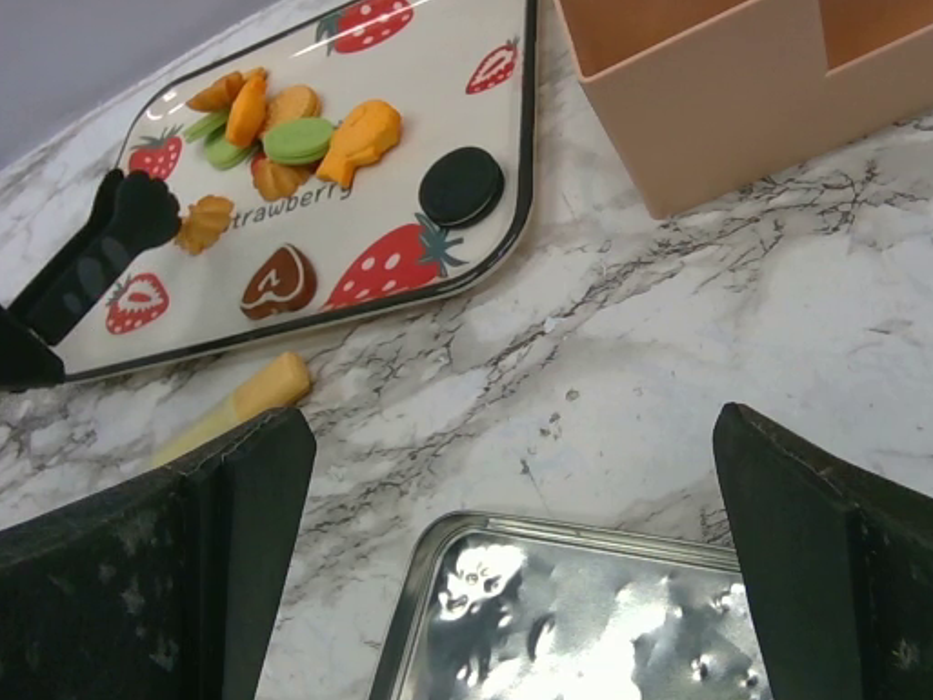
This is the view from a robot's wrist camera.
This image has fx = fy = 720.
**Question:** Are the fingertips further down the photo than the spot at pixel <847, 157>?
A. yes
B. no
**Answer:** A.

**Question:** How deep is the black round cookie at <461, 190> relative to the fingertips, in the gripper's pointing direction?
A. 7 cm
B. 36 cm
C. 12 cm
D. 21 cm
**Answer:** D.

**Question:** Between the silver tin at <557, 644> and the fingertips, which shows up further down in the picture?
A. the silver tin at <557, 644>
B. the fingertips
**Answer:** A.

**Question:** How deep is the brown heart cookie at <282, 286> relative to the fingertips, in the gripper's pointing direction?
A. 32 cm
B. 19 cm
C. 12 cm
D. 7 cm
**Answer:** B.

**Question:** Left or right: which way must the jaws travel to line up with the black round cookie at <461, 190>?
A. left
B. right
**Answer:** A.

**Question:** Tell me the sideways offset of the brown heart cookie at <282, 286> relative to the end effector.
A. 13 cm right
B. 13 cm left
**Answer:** B.

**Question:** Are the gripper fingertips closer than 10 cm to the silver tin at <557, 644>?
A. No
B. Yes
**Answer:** A.

